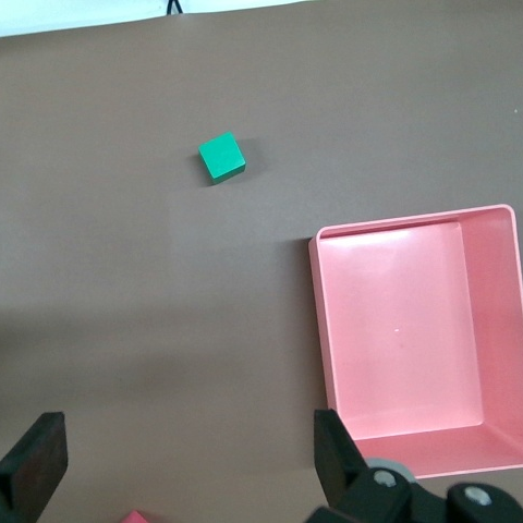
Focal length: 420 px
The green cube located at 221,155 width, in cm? About 4.8 cm, judging by the image.
